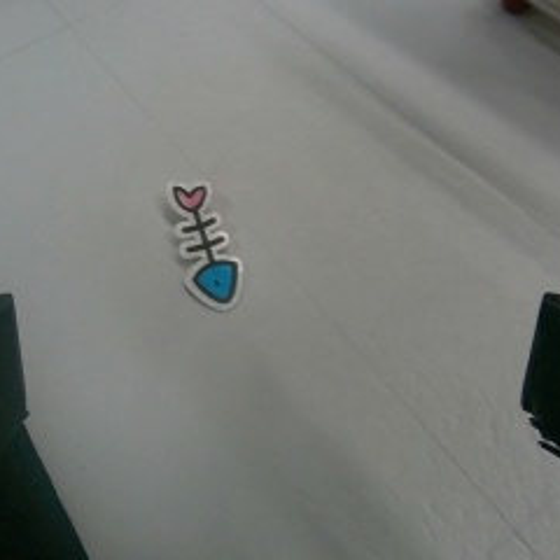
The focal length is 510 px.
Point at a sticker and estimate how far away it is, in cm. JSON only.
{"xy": [213, 278], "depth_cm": 19.3}
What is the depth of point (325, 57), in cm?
24.9
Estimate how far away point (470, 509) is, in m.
0.151
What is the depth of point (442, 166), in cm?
21.2
